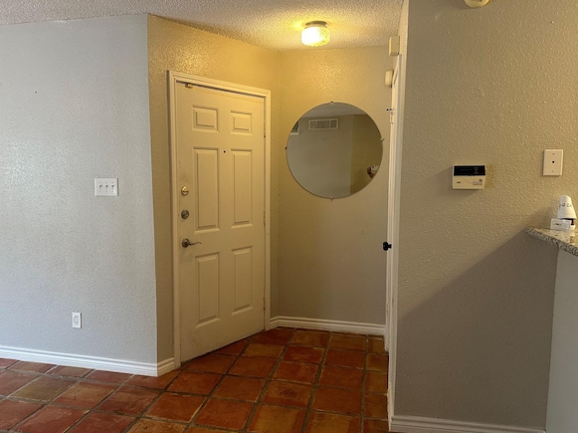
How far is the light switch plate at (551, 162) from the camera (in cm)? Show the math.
Edges: (552, 149), (552, 176)
True size ≈ 11.9 cm
Apparent size = 176 - 149 = 27 px
Focal length ≈ 430 px
Depth = focal length * true size / apparent size = 430 * 11.9 / 27 = 189.5 cm
